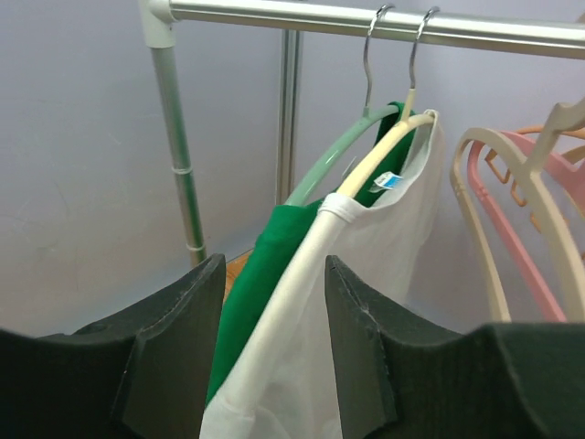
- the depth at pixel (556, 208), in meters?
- 0.231 m.
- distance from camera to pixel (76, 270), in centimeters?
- Depth: 60.9 cm.
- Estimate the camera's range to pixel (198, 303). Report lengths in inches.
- 4.1 in, roughly.
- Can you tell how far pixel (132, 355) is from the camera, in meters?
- About 0.061 m from the camera.
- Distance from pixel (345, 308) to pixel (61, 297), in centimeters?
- About 67.2 cm, straight-line.
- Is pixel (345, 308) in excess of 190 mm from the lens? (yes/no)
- no
